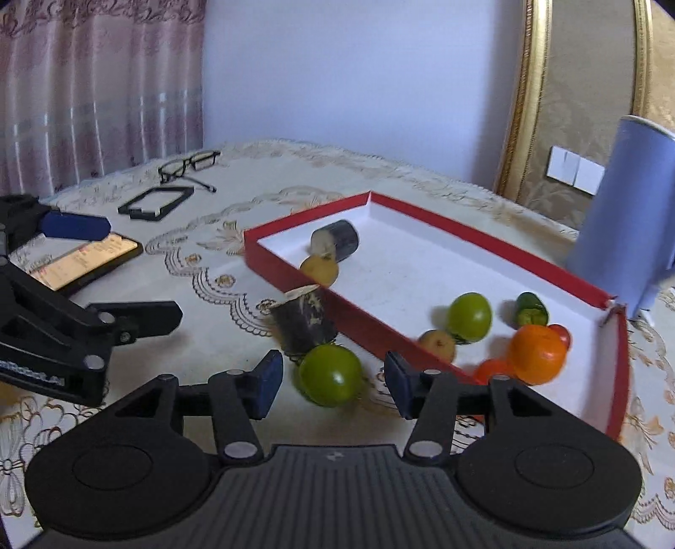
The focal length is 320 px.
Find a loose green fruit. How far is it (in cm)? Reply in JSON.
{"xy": [330, 375], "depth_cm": 15.7}
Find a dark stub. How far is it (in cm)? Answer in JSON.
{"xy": [302, 318], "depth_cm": 18.0}
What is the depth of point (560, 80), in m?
0.542
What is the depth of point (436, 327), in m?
0.229
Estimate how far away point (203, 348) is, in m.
0.195
